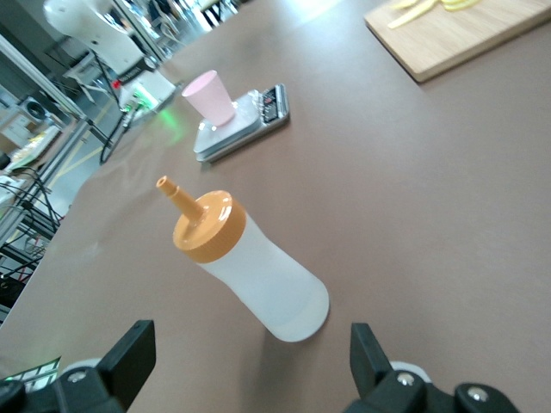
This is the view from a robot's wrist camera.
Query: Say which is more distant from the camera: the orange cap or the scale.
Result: scale
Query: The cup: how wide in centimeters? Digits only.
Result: 6.6
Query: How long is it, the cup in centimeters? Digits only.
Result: 10.3
